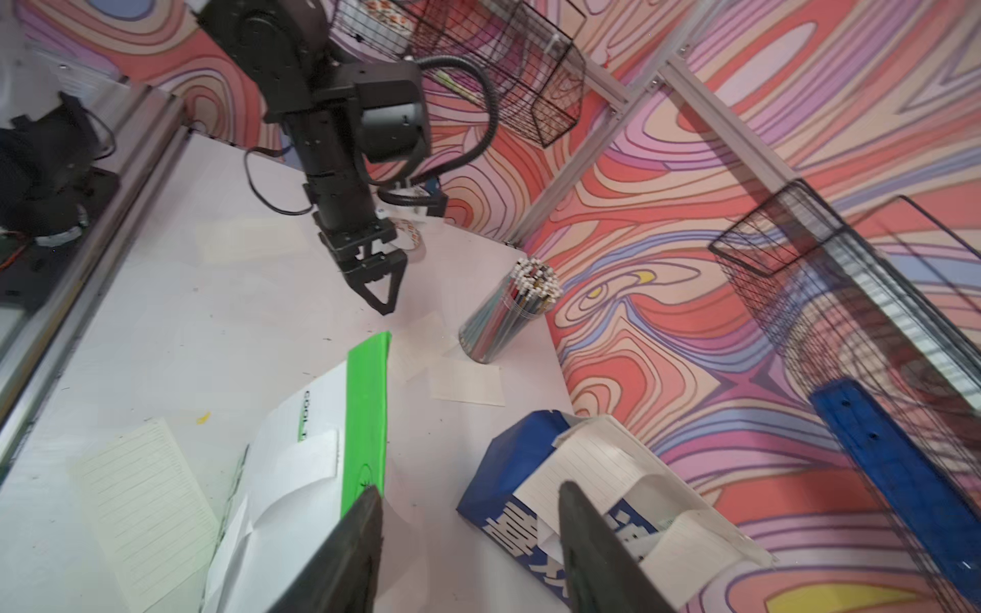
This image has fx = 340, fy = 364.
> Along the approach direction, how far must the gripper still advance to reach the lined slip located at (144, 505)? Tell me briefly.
13.8 centimetres ahead.
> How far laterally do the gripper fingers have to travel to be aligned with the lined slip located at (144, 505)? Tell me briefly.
30.1 centimetres to the left.
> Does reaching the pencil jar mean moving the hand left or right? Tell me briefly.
Hmm, right.
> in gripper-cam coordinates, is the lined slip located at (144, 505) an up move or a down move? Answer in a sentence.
Move down in the image.
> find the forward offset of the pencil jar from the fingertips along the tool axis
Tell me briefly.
Roughly 39.1 centimetres.
